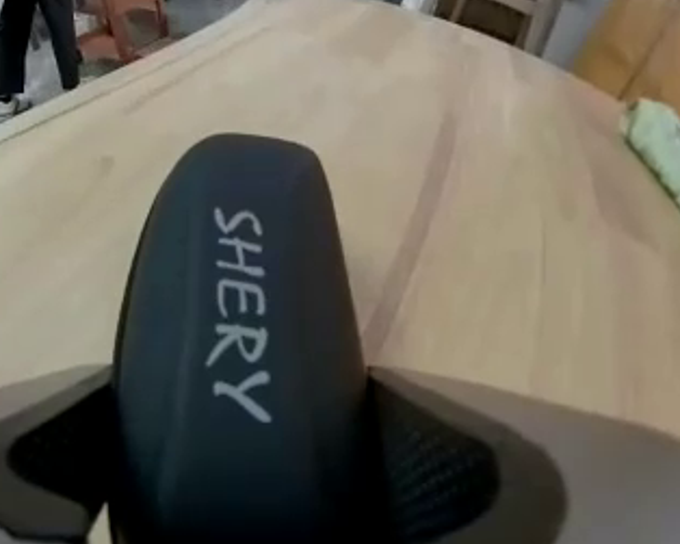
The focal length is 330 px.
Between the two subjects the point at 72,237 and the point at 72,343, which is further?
the point at 72,237

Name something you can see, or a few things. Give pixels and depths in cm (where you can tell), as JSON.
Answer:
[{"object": "case", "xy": [241, 356], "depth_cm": 7.6}, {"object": "green cloth", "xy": [676, 161]}]

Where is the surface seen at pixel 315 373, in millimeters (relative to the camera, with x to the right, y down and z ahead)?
(-6, 26, 85)

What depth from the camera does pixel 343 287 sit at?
10.8 cm

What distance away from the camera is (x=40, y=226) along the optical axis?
13.4 cm

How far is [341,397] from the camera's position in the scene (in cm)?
9.0

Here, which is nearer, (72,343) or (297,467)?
(297,467)

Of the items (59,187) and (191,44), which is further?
(191,44)

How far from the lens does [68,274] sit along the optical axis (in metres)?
0.13

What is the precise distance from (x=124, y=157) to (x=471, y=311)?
22.9 centimetres

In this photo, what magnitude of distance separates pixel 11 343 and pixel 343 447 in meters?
0.15

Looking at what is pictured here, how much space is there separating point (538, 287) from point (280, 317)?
18.0 centimetres

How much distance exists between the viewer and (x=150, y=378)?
7.3cm

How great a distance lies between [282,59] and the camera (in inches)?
10.97

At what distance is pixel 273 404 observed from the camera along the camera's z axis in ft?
0.25

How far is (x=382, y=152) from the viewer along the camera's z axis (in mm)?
230

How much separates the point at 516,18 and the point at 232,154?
2.50 m

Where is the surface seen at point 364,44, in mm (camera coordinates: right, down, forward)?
(43, -262, 336)
